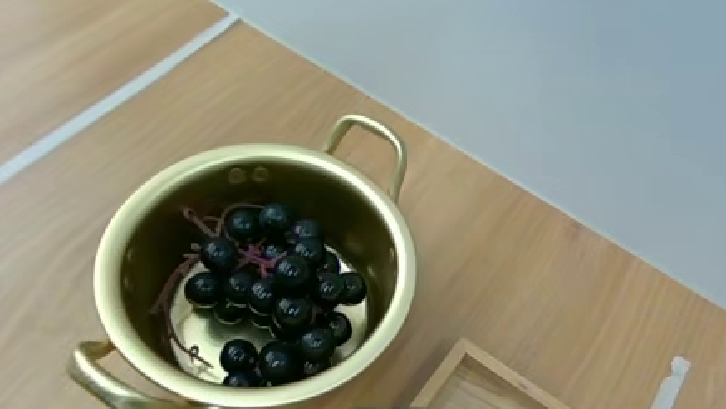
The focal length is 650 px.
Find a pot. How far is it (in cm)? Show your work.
Pixel: (148, 235)
Edge pixels: (101, 316), (411, 236)
Span in the image = sqrt((411 - 101)^2 + (316 - 236)^2) = 320 px
Actual span ≈ 16.1 cm
Depth = focal length * actual span / span in the image = 650 * 16.1 / 320 = 32.7 cm
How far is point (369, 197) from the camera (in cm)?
37.6
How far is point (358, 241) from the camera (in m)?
0.39
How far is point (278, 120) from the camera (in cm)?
49.0
